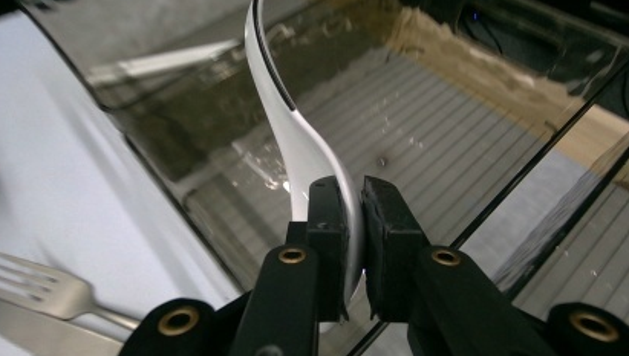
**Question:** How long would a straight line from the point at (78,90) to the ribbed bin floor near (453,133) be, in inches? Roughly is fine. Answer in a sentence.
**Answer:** The distance of the point at (78,90) from the ribbed bin floor near (453,133) is about 13 in.

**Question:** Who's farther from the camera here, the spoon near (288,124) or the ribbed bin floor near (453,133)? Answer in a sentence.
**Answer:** Ranking the spoon near (288,124) and the ribbed bin floor near (453,133) by depth, the farther comes out as the ribbed bin floor.

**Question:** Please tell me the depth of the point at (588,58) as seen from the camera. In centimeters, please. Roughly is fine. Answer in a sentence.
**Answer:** In this image, the depth of the point at (588,58) is roughly 22 cm.

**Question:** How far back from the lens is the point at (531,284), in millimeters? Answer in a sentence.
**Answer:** The point at (531,284) is at a depth of 192 mm.

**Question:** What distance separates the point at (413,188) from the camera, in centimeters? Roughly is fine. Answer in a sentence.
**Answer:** Along the camera's viewing axis, the point at (413,188) is 23 cm out.

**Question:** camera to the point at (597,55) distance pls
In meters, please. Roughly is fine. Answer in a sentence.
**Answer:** Along the camera's viewing axis, the point at (597,55) is 0.22 m out.

